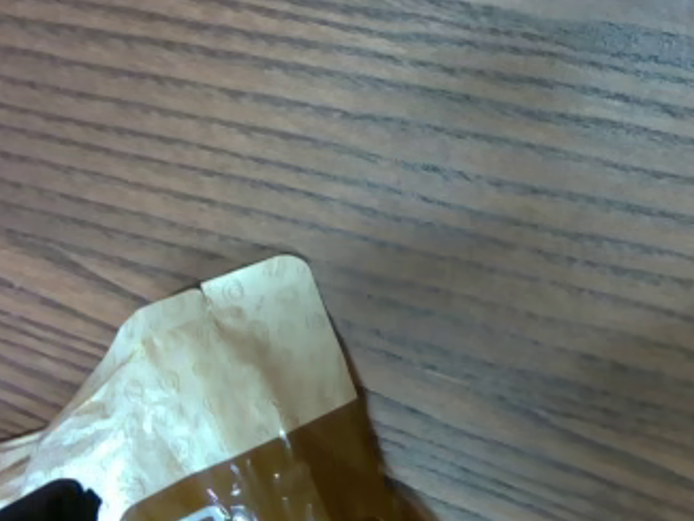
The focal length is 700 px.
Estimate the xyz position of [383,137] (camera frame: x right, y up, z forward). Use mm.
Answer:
(10, 32, 179)

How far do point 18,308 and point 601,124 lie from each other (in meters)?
0.169

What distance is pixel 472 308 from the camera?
0.595 ft

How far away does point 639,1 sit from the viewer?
158 mm

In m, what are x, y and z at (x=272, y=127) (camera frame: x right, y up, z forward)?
(-0.018, 0.035, 0.186)

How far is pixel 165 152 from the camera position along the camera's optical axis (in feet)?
0.638

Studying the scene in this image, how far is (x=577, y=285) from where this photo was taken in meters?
0.174

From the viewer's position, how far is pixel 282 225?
0.190m

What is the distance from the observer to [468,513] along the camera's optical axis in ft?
0.631

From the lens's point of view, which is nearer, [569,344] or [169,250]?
[569,344]

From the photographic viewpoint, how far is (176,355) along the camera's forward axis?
183 mm

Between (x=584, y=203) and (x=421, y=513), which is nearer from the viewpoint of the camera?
(x=584, y=203)

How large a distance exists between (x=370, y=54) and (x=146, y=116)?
62 mm

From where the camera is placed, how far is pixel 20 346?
0.707ft

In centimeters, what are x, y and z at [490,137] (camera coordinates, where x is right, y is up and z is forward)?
(3.7, 3.1, 17.3)

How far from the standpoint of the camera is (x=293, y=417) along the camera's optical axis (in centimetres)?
18.3

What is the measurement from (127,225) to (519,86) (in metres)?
0.112

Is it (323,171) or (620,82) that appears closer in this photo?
(620,82)

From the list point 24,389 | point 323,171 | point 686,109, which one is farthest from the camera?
point 24,389

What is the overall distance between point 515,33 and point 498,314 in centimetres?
7.2

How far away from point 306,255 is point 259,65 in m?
0.050

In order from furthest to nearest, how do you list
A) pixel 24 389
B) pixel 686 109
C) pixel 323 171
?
pixel 24 389, pixel 323 171, pixel 686 109

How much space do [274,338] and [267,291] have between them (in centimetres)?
1.3
